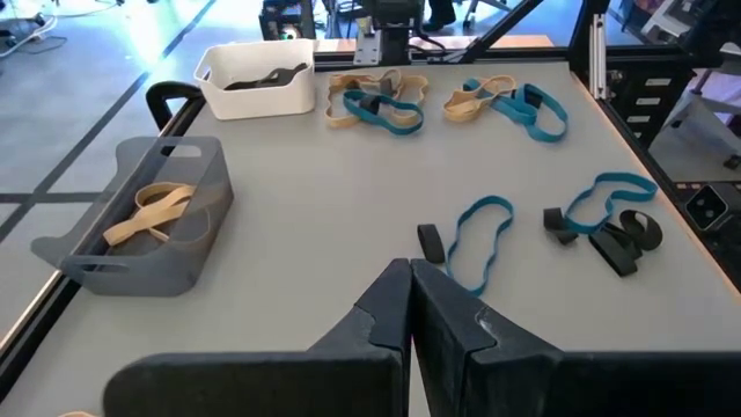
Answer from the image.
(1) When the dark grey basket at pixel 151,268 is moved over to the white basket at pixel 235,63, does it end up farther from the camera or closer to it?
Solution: Farther.
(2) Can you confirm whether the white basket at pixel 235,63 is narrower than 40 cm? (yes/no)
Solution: Yes.
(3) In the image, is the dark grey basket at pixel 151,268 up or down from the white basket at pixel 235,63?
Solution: Down.
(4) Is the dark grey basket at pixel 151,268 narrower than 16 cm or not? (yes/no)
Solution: No.
